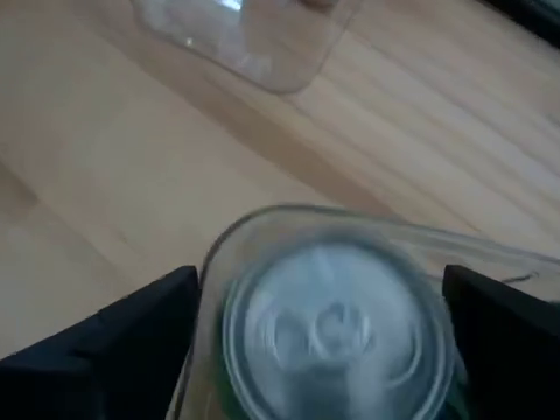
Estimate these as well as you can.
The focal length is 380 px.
**how far is it the spot at (251, 30) to the spot at (484, 252)
Measure in cm.**
about 24.5 cm

**Along the viewing direction, how far away is the spot at (484, 252), in cm?**
about 25.5 cm

**For my depth test, please say which of the spot at (184, 300) and the spot at (91, 19) is the farther object.**
the spot at (91, 19)

**The spot at (489, 232) — depth, in cm?**
about 26.1 cm

**Camera-to-spot at (282, 170) range, in cm?**
about 26.2 cm

**If you measured from the camera, would the spot at (40, 135) or the spot at (251, 30) be closer?**
the spot at (40, 135)

